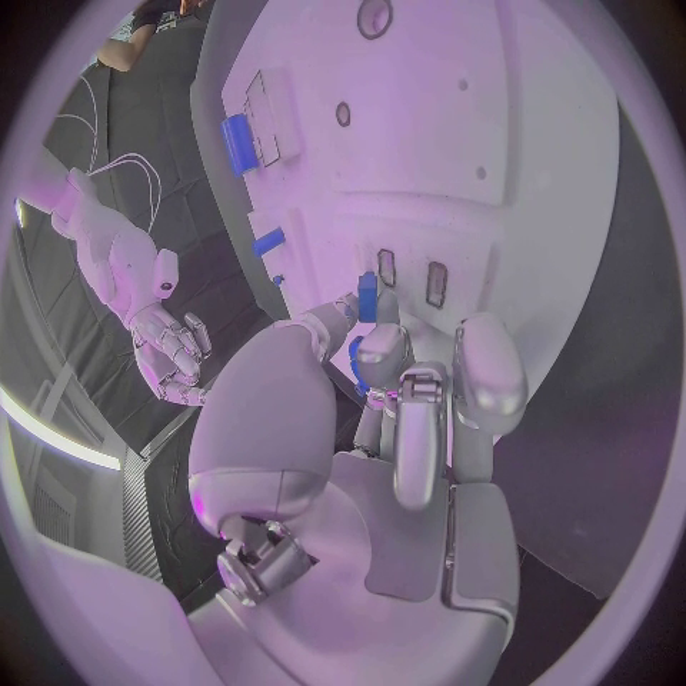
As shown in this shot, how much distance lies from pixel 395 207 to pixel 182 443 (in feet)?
4.54

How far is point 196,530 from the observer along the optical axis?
612 mm

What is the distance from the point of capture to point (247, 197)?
0.28 m

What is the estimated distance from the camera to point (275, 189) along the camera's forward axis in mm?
197

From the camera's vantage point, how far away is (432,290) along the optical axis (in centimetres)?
11.0

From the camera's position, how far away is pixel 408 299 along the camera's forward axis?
5.14 inches

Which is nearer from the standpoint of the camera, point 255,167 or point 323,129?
point 323,129

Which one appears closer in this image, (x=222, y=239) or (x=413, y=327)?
(x=413, y=327)

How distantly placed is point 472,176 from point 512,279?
4.5 cm

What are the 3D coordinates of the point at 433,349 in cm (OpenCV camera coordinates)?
(6.8, 0.2, 14.4)

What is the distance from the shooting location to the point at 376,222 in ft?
0.38

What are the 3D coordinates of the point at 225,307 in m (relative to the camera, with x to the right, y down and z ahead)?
(-0.777, -0.193, 1.096)

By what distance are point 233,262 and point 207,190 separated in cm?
37.9

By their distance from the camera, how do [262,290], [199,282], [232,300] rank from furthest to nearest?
[232,300]
[199,282]
[262,290]

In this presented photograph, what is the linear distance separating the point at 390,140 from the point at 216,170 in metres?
0.50

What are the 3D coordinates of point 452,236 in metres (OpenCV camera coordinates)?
(0.054, -0.045, 0.085)

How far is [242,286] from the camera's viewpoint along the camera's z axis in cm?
114.9

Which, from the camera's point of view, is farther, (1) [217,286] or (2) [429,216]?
(1) [217,286]

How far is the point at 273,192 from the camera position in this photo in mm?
203

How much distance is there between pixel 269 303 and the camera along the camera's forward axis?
0.54m

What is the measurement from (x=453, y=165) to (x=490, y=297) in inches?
2.31

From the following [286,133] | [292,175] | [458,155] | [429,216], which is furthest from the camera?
[292,175]
